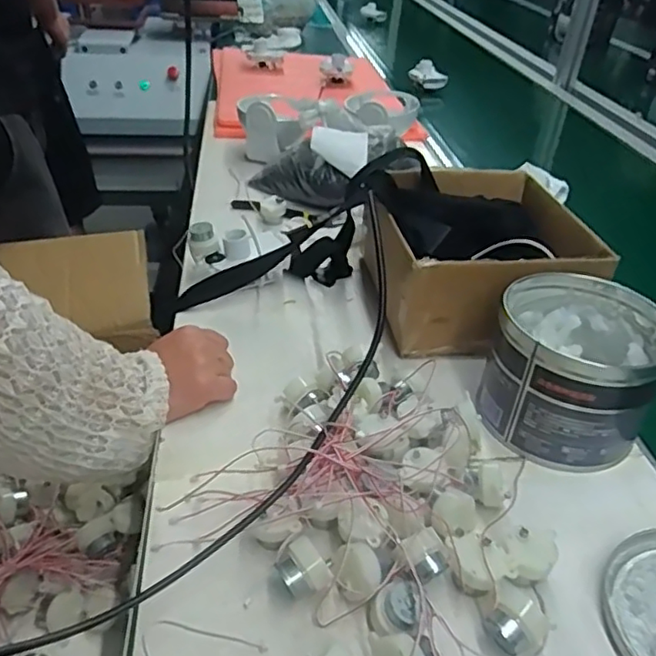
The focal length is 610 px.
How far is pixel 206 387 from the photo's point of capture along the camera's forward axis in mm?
484

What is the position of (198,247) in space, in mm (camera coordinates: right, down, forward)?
(-135, -84, 641)

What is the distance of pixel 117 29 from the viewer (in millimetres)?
1601

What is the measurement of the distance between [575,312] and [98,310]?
1.620 feet

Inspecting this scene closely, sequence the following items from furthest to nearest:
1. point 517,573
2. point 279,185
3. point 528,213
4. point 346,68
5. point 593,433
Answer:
point 346,68 → point 279,185 → point 528,213 → point 593,433 → point 517,573

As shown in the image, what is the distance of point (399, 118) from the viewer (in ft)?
3.14

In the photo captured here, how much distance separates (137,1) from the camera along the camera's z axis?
1579mm

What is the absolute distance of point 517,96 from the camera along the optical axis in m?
2.40

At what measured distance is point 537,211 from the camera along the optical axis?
64.5 cm

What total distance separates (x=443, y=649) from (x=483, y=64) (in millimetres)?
2578

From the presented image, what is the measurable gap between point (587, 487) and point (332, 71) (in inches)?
41.11

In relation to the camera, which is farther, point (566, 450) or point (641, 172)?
point (641, 172)

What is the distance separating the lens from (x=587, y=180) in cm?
168.5

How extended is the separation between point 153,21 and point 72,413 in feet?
5.33

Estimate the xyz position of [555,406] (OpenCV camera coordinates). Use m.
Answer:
(0.166, 0.058, 0.448)

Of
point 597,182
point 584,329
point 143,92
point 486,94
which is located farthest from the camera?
point 486,94

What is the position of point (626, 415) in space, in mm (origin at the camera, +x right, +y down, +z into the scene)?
(214, 63, 442)

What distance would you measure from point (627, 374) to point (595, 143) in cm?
142.3

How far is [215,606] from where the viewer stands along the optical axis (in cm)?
36.3

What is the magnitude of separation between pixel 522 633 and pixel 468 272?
0.28m

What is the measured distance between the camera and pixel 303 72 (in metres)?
1.31

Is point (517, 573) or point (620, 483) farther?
point (620, 483)
